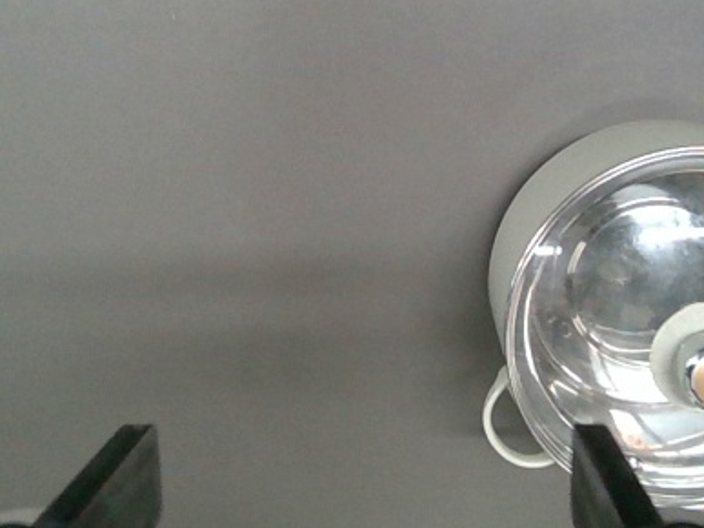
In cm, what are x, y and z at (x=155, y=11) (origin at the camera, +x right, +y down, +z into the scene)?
(-15.5, -20.0, 55.0)

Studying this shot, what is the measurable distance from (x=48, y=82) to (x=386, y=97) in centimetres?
27.7

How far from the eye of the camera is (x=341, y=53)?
0.541 m

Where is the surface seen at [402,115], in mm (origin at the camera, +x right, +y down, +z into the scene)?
(40, -118, 549)

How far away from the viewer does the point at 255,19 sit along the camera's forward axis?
0.542m

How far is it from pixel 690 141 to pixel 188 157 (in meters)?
0.381

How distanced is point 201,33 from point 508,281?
1.007 ft

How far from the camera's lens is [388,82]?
543mm

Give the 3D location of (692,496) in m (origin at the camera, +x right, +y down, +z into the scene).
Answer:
(0.222, 0.151, 0.457)

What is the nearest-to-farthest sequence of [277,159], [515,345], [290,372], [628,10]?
[515,345] < [628,10] < [277,159] < [290,372]

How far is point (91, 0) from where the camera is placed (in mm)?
554

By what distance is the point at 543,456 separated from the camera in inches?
20.82

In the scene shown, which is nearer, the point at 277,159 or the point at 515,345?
the point at 515,345

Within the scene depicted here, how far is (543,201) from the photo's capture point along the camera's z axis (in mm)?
468

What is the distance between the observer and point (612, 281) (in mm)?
515

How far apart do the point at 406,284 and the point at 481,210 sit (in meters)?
0.088

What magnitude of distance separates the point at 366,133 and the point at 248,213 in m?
0.120

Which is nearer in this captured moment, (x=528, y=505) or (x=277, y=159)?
(x=277, y=159)

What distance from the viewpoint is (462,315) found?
23.32 inches

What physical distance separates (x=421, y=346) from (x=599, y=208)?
0.644 ft

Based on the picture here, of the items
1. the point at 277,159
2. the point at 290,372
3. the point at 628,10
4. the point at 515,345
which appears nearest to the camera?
the point at 515,345

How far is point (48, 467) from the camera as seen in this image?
0.684 m

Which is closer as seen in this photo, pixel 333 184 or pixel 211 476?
pixel 333 184
